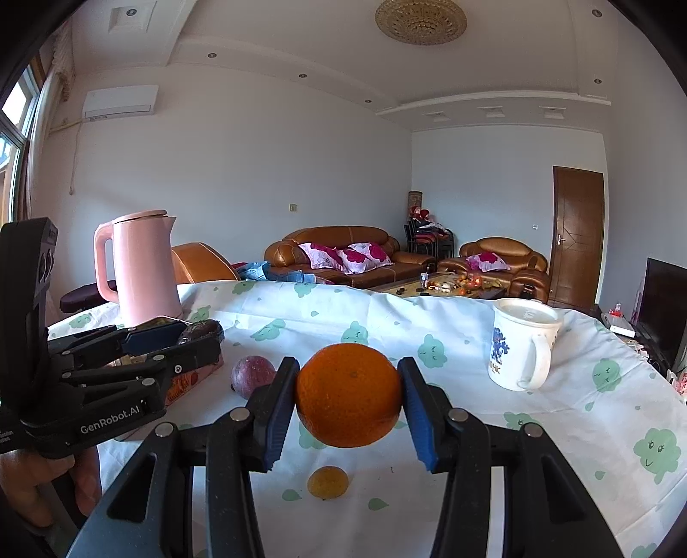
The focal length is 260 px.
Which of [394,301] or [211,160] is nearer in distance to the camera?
[394,301]

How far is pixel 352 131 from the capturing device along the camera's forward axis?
3.322 meters

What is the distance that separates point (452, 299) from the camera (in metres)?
0.423

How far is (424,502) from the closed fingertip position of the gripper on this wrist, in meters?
0.126

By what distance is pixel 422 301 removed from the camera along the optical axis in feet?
1.411

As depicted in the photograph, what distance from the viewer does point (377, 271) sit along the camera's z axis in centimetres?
285.9

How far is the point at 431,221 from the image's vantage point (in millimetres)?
4307

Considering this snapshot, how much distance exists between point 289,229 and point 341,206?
88.4 cm

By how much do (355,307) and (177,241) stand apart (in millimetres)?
2388

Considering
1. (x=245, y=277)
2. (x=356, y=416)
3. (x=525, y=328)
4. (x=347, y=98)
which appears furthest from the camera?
(x=347, y=98)

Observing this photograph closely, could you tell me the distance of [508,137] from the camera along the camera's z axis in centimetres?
305.8

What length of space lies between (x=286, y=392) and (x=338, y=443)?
0.030 metres

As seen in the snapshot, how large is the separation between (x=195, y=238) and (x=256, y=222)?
703 mm

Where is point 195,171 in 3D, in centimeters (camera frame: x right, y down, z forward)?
(-147.8, -121.3, 206.9)

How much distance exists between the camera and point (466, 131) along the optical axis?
350.0cm

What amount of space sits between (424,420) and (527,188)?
172.98 inches

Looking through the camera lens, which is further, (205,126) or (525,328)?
(205,126)

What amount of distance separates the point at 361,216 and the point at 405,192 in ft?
4.066

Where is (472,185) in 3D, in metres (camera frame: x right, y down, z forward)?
(2.055, -1.797, 3.692)

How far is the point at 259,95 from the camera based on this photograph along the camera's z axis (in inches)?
89.42

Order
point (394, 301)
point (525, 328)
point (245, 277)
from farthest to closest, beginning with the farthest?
point (245, 277)
point (394, 301)
point (525, 328)

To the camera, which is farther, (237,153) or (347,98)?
(347,98)

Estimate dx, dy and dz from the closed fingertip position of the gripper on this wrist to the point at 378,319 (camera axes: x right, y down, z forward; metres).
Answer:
(0.051, 0.003, 0.290)

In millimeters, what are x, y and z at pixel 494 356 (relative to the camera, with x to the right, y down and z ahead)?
(184, 76, 285)

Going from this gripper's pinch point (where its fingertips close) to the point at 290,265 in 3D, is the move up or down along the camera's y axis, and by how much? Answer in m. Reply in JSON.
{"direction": "up", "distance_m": 0.336}

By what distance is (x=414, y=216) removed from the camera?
13.620 feet

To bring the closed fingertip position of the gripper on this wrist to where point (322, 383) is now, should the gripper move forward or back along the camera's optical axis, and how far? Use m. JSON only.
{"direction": "back", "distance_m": 0.032}
